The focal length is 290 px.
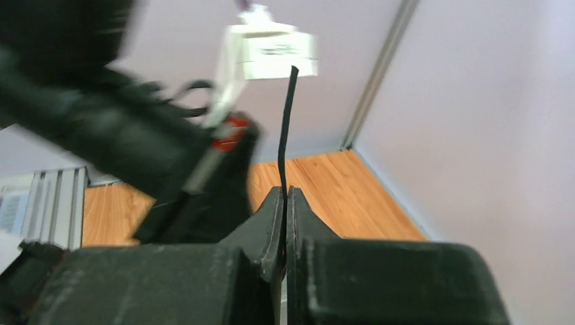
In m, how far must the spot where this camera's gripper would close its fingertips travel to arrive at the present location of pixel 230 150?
0.035

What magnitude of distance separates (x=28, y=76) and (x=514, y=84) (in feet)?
2.196

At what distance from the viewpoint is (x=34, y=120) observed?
0.475ft

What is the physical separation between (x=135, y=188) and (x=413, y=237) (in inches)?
26.75

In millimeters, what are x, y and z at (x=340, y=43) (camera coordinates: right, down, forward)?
(134, -281, 694)

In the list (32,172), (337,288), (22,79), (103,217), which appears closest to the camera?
(337,288)

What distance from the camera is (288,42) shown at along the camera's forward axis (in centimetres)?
15.5

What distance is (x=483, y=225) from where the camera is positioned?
60.2 cm

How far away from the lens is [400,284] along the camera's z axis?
0.031 meters

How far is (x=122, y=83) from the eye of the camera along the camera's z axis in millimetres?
161

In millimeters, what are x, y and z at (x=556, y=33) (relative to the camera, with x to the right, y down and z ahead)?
(436, -204, 464)

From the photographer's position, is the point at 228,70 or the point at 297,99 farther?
the point at 297,99

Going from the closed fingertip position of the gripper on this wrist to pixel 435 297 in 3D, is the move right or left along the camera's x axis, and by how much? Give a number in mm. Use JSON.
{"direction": "right", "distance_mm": 22}

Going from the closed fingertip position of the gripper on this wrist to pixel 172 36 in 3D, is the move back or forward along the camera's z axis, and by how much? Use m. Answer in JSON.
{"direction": "forward", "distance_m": 0.387}

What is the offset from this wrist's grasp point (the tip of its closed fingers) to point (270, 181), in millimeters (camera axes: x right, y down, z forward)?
(-29, 35, 589)

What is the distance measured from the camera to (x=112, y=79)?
0.156m

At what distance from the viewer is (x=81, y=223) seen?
551 millimetres

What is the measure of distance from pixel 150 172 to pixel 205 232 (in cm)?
5.1

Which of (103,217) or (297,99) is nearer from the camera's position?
(103,217)

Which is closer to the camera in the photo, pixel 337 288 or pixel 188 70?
pixel 337 288

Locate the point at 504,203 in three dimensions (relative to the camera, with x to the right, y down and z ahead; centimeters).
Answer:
(42.9, 8.3, 56.0)

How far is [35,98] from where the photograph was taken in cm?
14.1

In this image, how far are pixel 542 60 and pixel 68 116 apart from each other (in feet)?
2.143

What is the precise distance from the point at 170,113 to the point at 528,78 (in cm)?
60.5

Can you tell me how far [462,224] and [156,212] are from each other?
681 mm

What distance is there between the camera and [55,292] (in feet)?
0.104

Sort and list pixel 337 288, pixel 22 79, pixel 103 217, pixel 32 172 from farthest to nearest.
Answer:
pixel 32 172 > pixel 103 217 > pixel 22 79 > pixel 337 288
